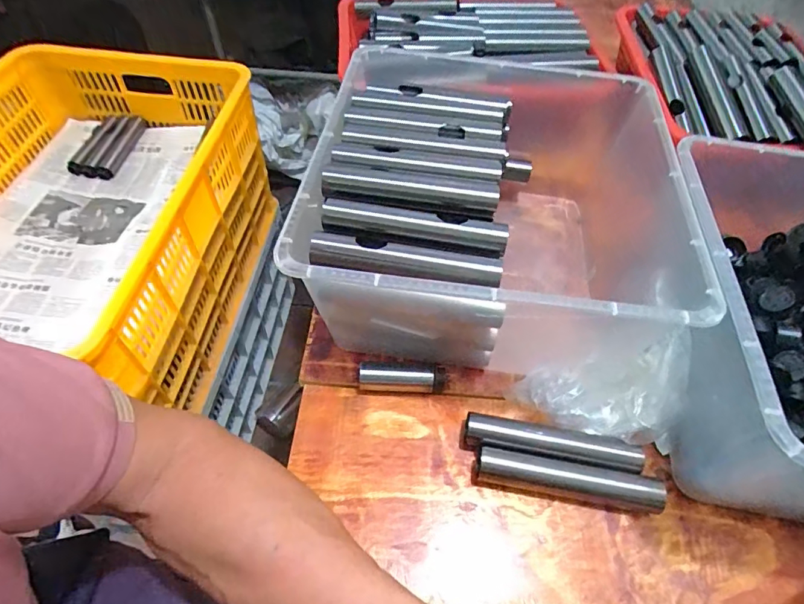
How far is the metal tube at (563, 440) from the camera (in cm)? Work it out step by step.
Edges: (461, 431), (645, 457)
Real size ≈ 15.1 cm
Size in the image = √((645 − 461)² + (457 − 431)²) = 186 px
Focal length ≈ 470 px
Distance = focal length × real size / size in the image = 470 × 15.1 / 186 = 38.2 cm
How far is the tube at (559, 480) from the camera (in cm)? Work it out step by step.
Edges: (474, 463), (666, 499)
Real size ≈ 15.2 cm
Size in the image = √((666 − 474)² + (499 − 463)²) = 195 px
Distance = focal length × real size / size in the image = 470 × 15.2 / 195 = 36.6 cm
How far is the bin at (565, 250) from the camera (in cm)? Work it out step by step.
Edges: (275, 258), (711, 258)
Real size ≈ 43.1 cm
Size in the image = 711 − 275 = 436 px
Distance = focal length × real size / size in the image = 470 × 43.1 / 436 = 46.5 cm
